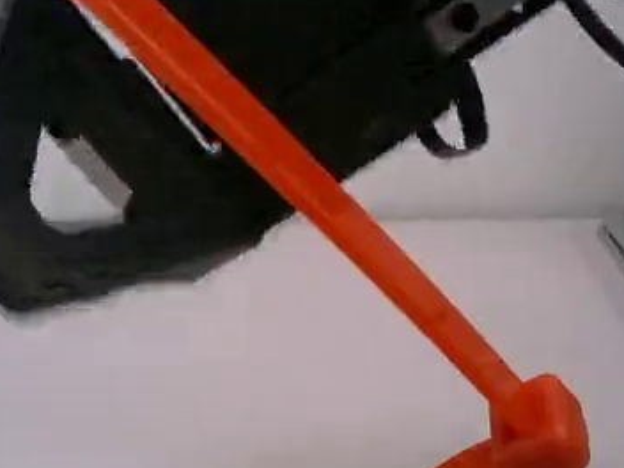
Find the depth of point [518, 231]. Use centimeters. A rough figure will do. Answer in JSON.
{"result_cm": 84}
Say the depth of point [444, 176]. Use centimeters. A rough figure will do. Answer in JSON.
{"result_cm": 87}
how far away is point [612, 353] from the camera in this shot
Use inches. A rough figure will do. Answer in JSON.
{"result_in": 23}
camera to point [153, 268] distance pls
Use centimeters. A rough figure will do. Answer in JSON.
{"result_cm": 11}
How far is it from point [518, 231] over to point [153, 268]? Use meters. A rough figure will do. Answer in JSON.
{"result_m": 0.78}
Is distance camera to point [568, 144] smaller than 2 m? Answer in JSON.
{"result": true}
